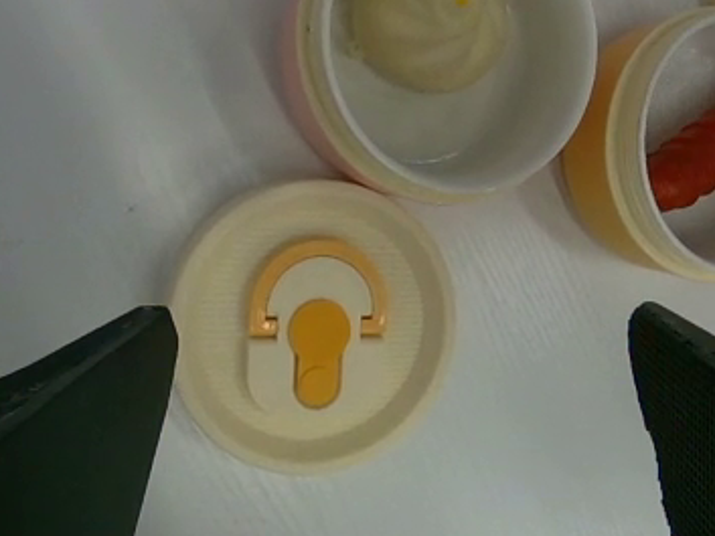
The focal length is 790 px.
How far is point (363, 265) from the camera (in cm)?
31.0
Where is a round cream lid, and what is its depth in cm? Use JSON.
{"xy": [312, 312], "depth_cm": 30.2}
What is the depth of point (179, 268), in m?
0.29
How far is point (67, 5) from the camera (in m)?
0.28
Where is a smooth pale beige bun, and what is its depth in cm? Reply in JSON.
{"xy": [430, 15], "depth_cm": 27.8}
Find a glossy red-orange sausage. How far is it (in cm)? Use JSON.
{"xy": [687, 170], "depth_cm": 32.6}
